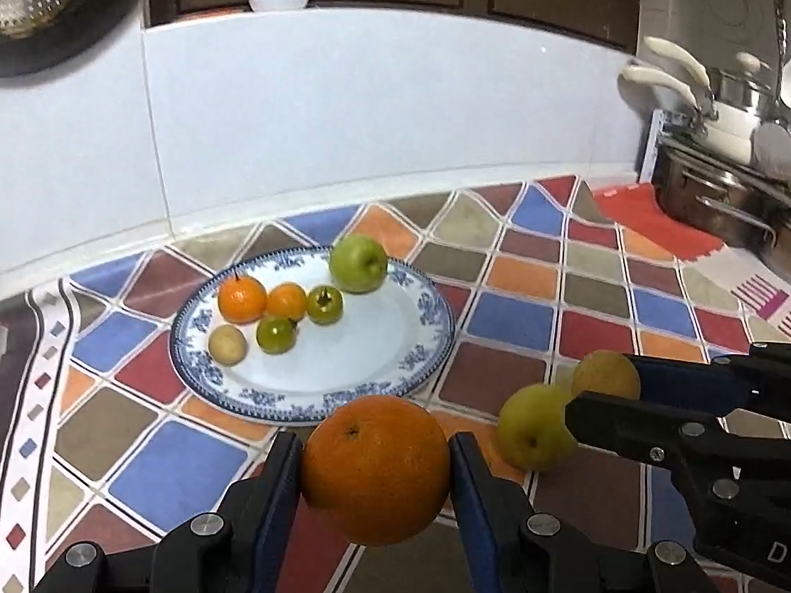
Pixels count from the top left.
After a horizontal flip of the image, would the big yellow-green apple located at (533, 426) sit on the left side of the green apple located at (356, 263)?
Yes
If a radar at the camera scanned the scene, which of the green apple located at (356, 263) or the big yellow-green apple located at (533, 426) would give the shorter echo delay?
The big yellow-green apple
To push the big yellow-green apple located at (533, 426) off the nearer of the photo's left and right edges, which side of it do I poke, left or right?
Left
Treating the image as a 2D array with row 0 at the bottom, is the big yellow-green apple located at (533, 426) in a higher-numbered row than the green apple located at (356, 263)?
No
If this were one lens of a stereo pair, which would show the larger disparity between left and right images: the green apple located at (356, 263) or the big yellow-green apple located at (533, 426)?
The big yellow-green apple
